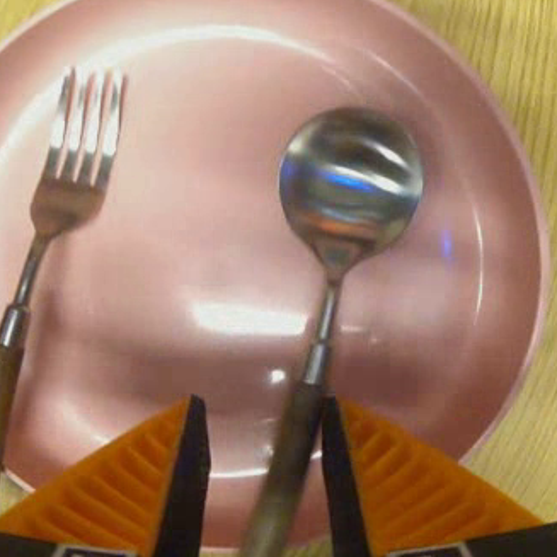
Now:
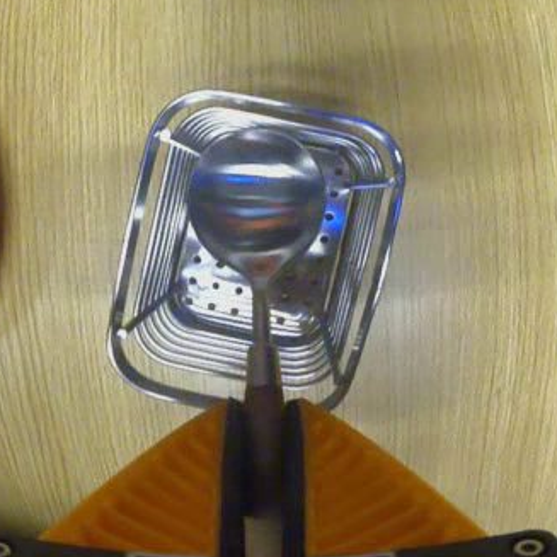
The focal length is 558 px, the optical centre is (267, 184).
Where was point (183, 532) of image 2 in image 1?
on the gripper
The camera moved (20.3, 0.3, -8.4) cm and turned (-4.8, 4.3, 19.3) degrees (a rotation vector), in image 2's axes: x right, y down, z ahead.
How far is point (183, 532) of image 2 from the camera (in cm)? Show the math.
Match in image 1: it moves with the camera, so can't triangulate
Estimated depth ≈ 8.0 cm
